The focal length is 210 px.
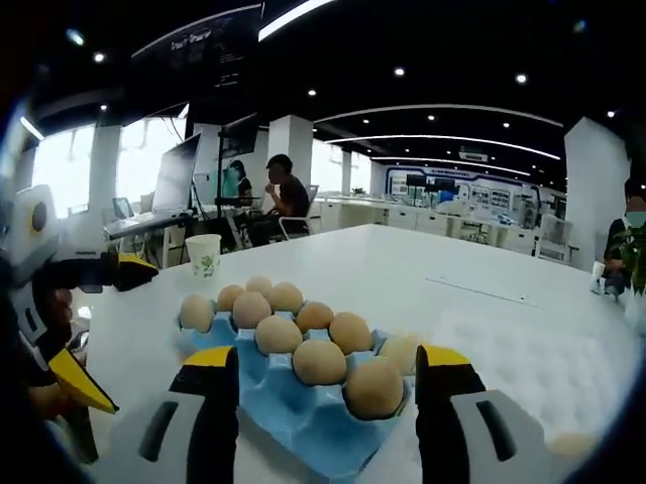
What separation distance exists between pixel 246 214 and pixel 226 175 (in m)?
0.733

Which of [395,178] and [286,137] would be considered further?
[395,178]

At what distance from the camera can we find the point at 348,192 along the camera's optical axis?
236.16 inches

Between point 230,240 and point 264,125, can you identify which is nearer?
point 230,240

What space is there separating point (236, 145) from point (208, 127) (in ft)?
11.699

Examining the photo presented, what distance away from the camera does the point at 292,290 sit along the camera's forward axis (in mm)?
231

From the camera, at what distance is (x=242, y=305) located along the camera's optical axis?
19.4 cm

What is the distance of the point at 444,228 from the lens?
7.399 feet

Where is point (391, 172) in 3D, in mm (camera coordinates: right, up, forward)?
(2037, 2444, 6224)

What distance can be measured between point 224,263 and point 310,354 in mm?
401

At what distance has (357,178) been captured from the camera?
5.976 meters

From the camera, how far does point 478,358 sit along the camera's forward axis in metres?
0.142

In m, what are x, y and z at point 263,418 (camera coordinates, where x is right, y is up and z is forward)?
(-0.041, -0.110, 0.101)

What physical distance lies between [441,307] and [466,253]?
0.430 metres

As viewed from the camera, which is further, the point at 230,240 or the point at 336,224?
the point at 336,224

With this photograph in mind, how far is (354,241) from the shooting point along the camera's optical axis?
0.716m

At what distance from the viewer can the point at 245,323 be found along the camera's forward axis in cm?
18.4

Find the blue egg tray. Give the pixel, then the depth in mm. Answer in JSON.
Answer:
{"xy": [303, 413], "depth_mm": 109}
